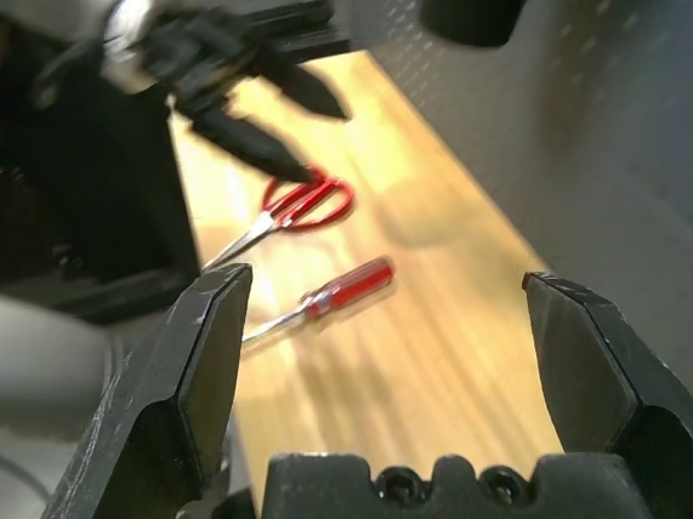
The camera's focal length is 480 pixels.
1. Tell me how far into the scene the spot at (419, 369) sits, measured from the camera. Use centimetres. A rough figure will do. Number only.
37
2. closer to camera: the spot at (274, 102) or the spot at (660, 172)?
spot at (660, 172)
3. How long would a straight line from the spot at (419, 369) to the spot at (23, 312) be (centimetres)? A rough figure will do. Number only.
31
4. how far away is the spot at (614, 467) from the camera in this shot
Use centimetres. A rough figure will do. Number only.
6
